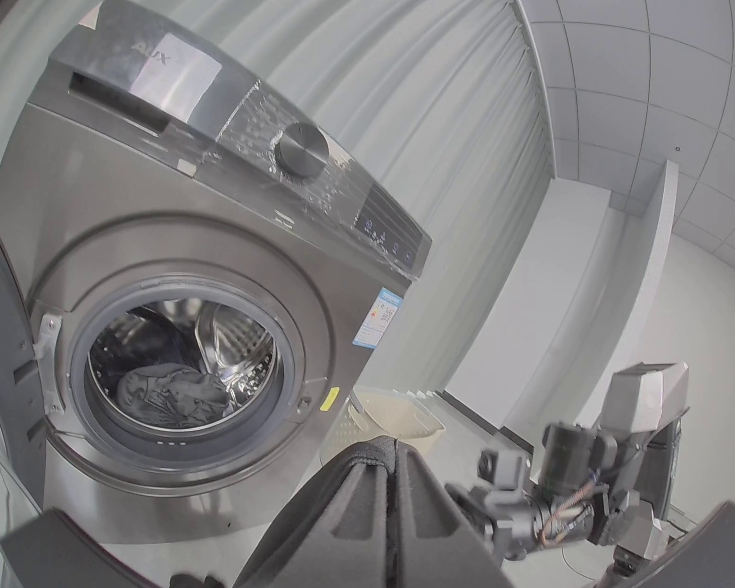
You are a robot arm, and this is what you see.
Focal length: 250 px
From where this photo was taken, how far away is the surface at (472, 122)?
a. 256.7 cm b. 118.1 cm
b
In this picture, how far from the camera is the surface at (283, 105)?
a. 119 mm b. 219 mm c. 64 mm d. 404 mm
b
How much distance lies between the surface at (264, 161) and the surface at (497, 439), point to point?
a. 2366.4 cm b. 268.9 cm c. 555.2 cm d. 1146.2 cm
b
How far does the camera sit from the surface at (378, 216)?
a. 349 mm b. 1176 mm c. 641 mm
a
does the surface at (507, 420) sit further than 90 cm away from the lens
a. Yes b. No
a
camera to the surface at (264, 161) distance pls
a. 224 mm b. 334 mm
a
